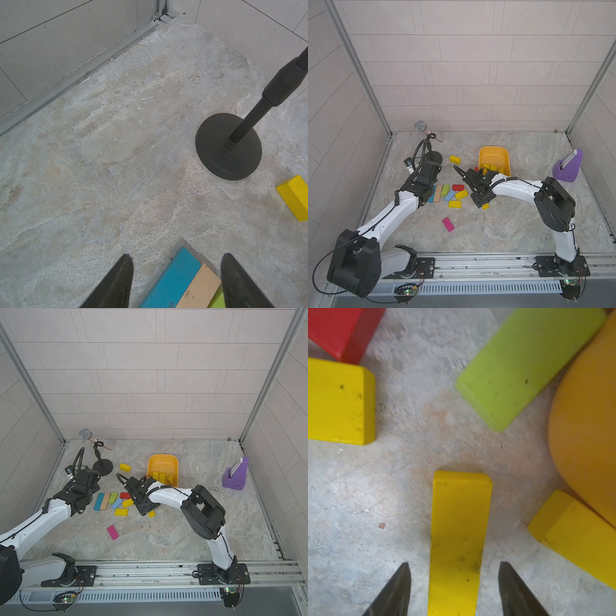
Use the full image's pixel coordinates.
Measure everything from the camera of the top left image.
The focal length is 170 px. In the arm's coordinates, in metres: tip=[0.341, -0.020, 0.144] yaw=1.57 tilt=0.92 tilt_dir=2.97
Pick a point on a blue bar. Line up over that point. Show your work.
Blue bar: pixel (173, 277)
Where the gripper would land: (155, 252)
Gap right in the picture ≈ 0.020 m
Gap up in the picture ≈ -0.024 m
Picture right, in the arm's axes = (cos(yaw), sin(yaw)) = (cos(1.57), sin(1.57)) = (0.001, 1.000)
Picture up, in the arm's axes = (-sin(yaw), cos(yaw)) = (-1.000, 0.001)
Move = gap right × picture right + gap up × picture up = 0.020 × (0.001, 1.000) + (-0.024) × (-1.000, 0.001) = (0.024, 0.020) m
New position = tip + move = (0.341, -0.020) + (0.024, 0.020) = (0.365, 0.000) m
Distance to move = √(0.024² + 0.020²) = 0.031 m
Already lined up (within 0.02 m)? 0.031 ≥ 0.02, so no
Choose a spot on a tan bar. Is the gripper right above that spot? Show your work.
Tan bar: pixel (201, 289)
Where the gripper would land: (155, 252)
Gap right in the picture ≈ 0.053 m
Gap up in the picture ≈ -0.035 m
Picture right, in the arm's axes = (cos(yaw), sin(yaw)) = (cos(1.57), sin(1.57)) = (0.001, 1.000)
Picture up, in the arm's axes = (-sin(yaw), cos(yaw)) = (-1.000, 0.001)
Move = gap right × picture right + gap up × picture up = 0.053 × (0.001, 1.000) + (-0.035) × (-1.000, 0.001) = (0.035, 0.053) m
New position = tip + move = (0.341, -0.020) + (0.035, 0.053) = (0.376, 0.033) m
Distance to move = √(0.035² + 0.053²) = 0.064 m
Lined up (within 0.02 m)? 0.064 ≥ 0.02, so no
